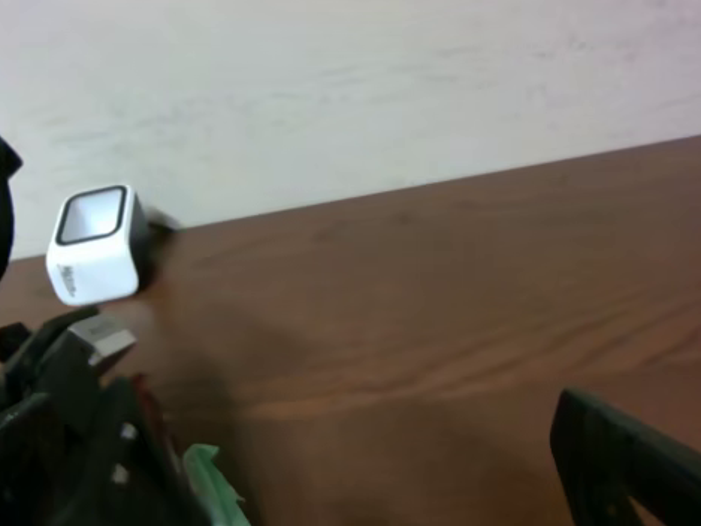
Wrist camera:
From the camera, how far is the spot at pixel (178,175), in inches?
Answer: Approx. 23 inches.
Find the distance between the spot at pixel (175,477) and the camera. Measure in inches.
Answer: Approx. 7 inches.
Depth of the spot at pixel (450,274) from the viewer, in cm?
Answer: Approx. 44 centimeters.
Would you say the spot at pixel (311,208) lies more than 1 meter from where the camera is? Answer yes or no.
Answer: No.
